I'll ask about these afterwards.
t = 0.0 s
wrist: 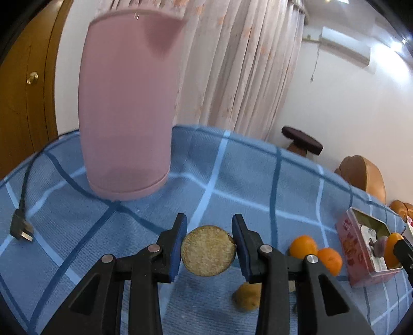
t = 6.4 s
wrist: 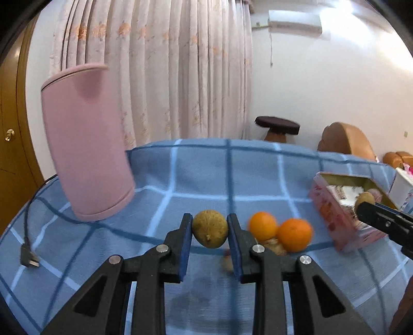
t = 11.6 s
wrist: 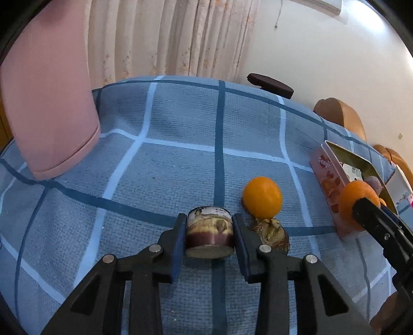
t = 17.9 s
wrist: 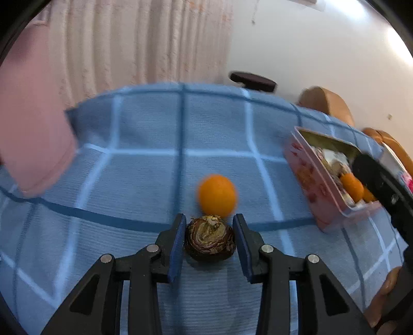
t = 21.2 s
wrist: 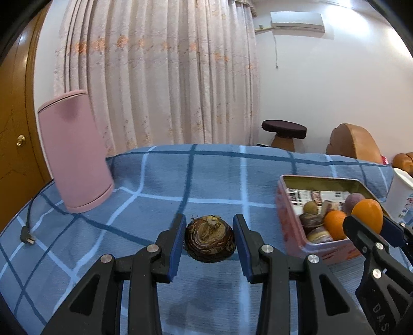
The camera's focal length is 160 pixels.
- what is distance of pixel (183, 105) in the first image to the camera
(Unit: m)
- 0.980 m
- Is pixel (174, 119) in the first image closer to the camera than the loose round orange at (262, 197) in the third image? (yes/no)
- no
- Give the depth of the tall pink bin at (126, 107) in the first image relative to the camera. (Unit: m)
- 0.129 m
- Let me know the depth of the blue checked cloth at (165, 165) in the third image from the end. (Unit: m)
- 0.168 m
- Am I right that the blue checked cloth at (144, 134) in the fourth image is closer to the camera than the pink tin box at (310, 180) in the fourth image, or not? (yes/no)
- no
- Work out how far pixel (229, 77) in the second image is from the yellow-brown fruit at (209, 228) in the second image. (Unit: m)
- 2.005 m
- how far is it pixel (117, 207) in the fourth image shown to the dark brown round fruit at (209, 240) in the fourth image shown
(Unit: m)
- 0.095 m
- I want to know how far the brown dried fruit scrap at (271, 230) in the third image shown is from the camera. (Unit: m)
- 0.113 m
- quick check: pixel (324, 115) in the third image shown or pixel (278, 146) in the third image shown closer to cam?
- pixel (278, 146) in the third image shown
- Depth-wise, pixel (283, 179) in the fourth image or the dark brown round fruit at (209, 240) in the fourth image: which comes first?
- the dark brown round fruit at (209, 240) in the fourth image
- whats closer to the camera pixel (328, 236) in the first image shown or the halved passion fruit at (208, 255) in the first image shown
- the halved passion fruit at (208, 255) in the first image shown
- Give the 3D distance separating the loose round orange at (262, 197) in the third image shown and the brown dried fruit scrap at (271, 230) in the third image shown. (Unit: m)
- 0.030 m
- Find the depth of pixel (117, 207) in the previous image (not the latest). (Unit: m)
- 0.135 m
